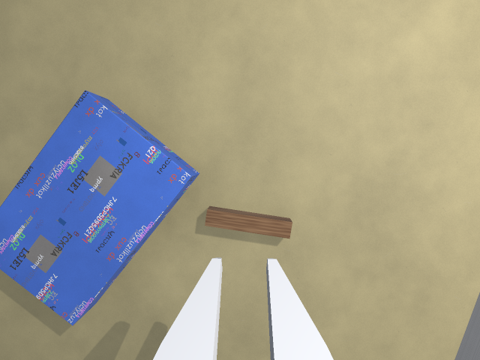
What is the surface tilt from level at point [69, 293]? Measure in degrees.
around 0°
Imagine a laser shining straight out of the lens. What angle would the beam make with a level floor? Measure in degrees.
around 85°
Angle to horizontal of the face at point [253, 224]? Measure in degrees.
around 0°
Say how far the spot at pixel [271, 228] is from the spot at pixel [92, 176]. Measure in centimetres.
around 14 cm
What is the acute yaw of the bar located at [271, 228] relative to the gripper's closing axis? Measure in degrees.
around 8°
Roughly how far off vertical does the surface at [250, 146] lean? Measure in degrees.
around 90°
